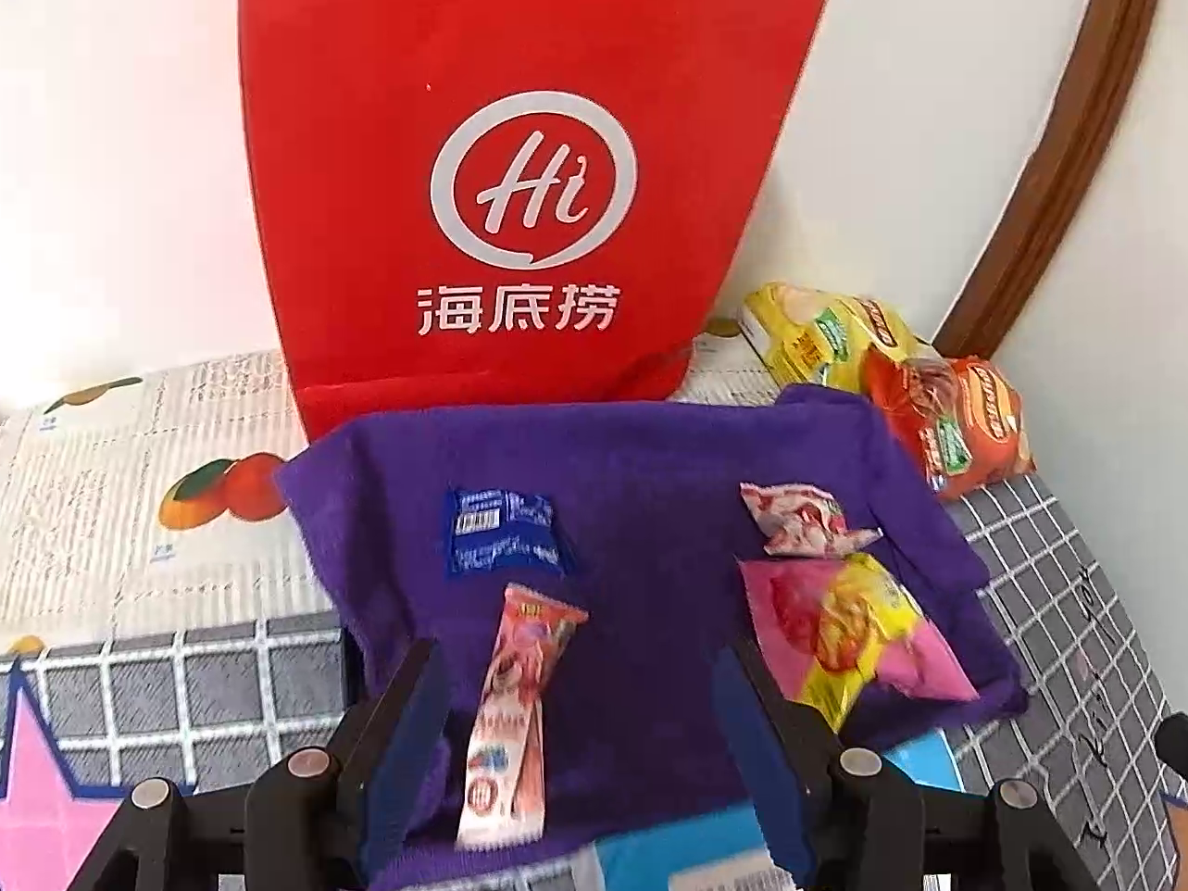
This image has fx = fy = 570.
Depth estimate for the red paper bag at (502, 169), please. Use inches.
about 7.5 inches

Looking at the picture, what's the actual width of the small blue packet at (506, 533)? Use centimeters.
about 5.1 centimeters

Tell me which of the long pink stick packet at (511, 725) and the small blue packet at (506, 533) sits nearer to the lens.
the long pink stick packet

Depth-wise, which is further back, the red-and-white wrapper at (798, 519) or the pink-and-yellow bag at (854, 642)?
the red-and-white wrapper

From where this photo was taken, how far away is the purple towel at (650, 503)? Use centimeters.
about 30.3 centimeters

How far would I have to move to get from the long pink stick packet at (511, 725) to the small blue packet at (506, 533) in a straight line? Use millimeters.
about 94 millimeters

